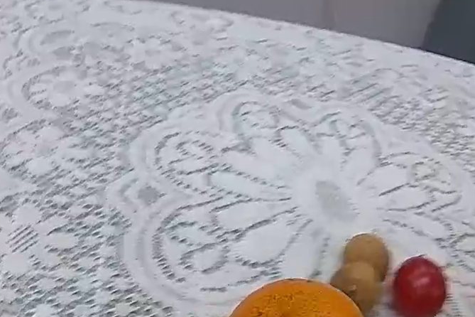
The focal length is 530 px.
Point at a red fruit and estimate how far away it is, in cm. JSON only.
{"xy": [419, 288], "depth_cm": 25.5}
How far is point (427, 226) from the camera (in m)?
0.331
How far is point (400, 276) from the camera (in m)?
0.259
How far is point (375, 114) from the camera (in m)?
0.430
